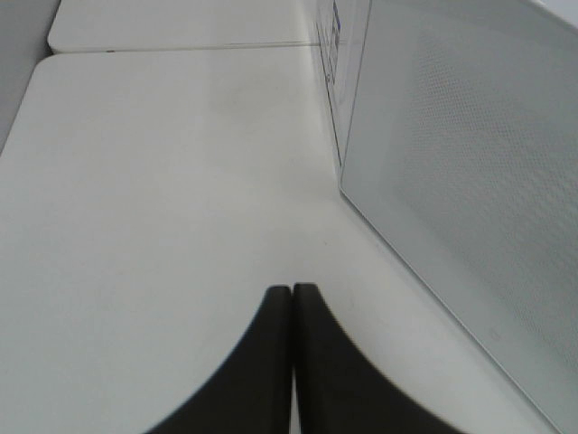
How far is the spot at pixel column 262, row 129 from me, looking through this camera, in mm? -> Its depth is about 483 mm.
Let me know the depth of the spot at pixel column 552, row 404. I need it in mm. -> Somewhere near 300 mm.
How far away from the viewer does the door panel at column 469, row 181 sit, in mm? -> The depth is 268 mm.
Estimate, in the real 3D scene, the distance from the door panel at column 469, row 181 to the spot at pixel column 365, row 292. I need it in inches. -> 5.7 in
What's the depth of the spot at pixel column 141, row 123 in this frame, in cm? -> It's 49.0 cm away.
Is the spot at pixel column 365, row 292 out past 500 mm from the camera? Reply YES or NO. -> NO
